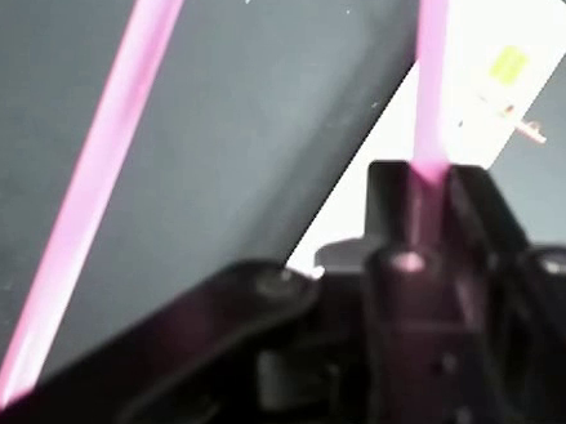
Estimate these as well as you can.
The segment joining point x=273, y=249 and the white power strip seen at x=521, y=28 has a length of 6.7 in.
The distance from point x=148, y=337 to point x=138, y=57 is 2.7 in.
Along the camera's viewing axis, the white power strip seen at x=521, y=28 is 18.3 in out.
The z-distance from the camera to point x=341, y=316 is 5.0 in.
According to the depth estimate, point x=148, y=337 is 4.4 in from the camera.
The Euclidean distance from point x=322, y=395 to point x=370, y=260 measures 0.7 in.
